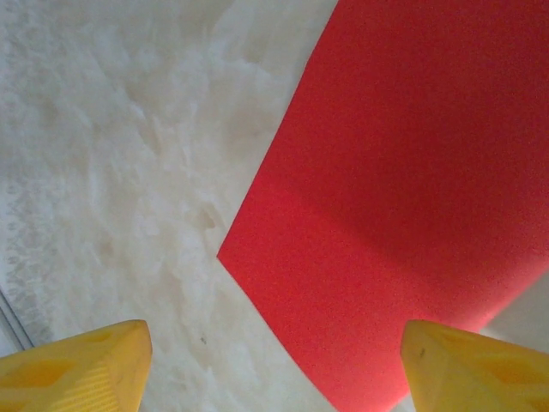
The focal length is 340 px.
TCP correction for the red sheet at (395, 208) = Right by 0.04 meters and up by 0.02 meters.
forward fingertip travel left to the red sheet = 0.03 meters.
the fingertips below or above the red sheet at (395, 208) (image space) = Below.
